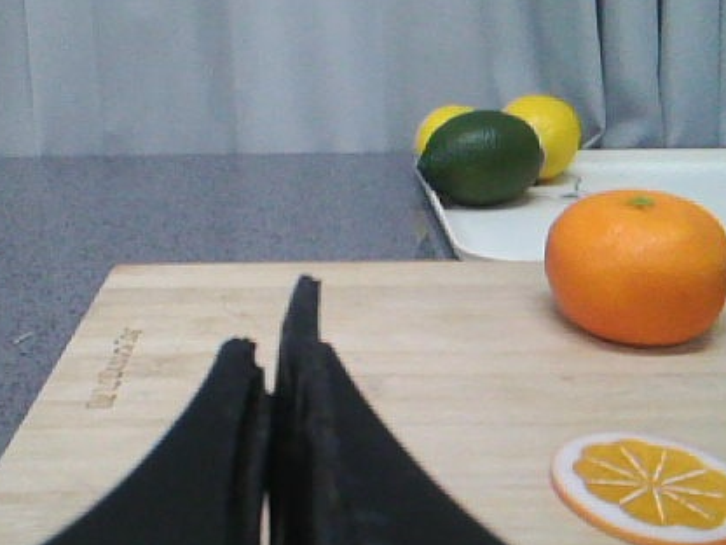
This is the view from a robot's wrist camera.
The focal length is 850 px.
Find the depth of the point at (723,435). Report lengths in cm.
around 31.3 centimetres
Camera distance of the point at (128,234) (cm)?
around 56.4 centimetres
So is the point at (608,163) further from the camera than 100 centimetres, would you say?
no
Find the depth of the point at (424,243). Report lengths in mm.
around 549 millimetres
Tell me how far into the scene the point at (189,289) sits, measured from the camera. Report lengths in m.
around 0.426 metres
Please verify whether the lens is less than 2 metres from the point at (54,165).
yes
